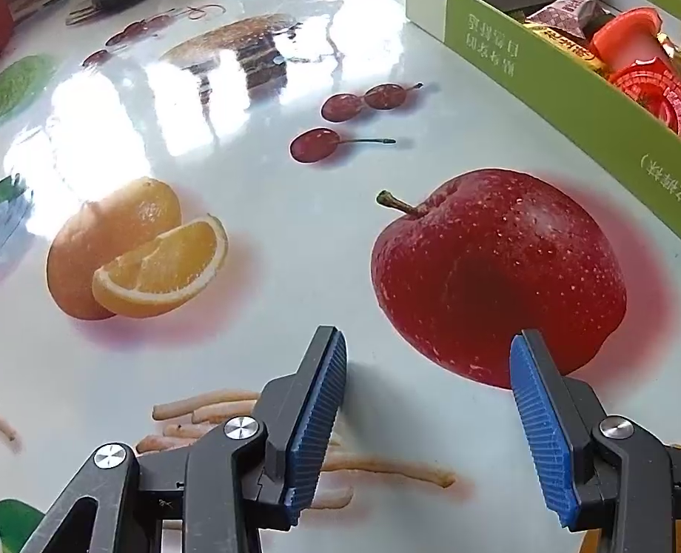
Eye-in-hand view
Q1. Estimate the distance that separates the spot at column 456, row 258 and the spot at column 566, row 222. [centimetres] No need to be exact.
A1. 4

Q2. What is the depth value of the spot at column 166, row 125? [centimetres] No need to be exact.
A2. 20

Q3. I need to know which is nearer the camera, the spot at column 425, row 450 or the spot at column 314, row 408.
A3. spot at column 314, row 408

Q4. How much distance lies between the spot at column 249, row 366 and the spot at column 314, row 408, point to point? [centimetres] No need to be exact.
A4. 5

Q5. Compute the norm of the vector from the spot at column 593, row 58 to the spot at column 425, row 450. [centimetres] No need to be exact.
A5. 18

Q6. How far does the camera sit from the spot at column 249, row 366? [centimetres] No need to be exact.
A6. 13

